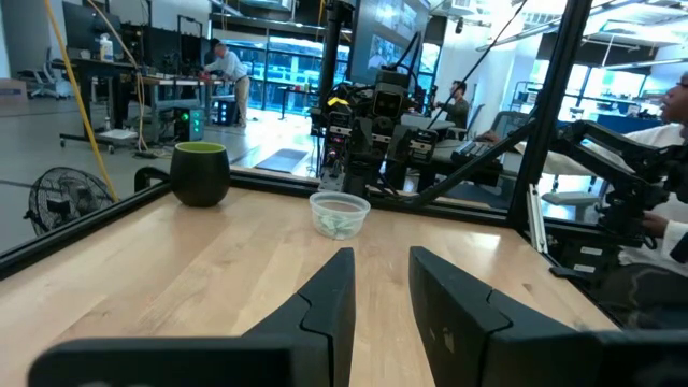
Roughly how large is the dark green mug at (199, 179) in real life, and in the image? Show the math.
True span ~ 12.2 cm
Edge pixels: (199, 142), (199, 206)
Apparent span = 206 - 142 = 64 px
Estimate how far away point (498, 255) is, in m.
0.61
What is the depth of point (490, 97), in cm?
491.0
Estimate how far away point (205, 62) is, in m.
4.88
